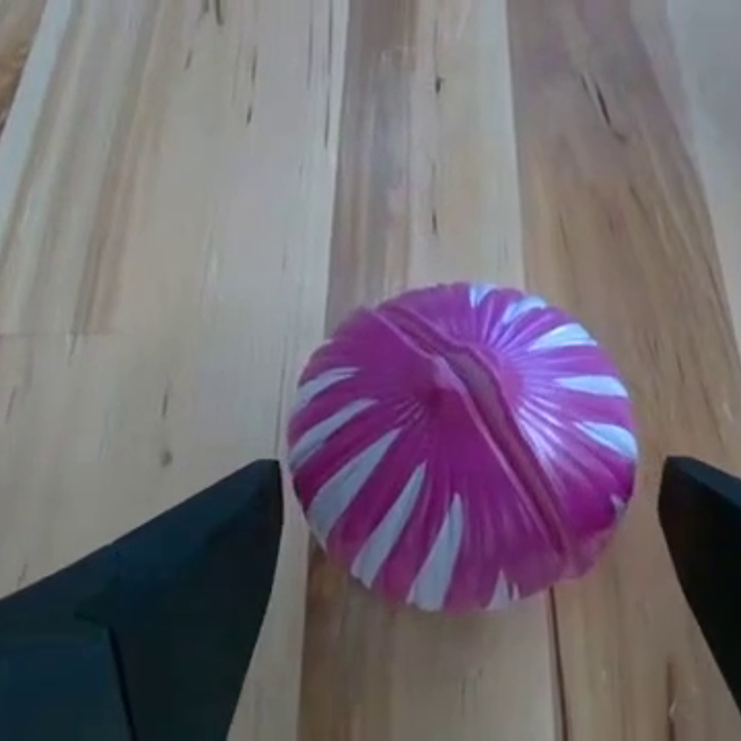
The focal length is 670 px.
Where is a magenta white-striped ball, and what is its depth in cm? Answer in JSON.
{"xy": [466, 441], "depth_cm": 9.3}
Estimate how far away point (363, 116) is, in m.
0.17
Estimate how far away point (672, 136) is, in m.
0.16
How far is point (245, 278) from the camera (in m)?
0.15
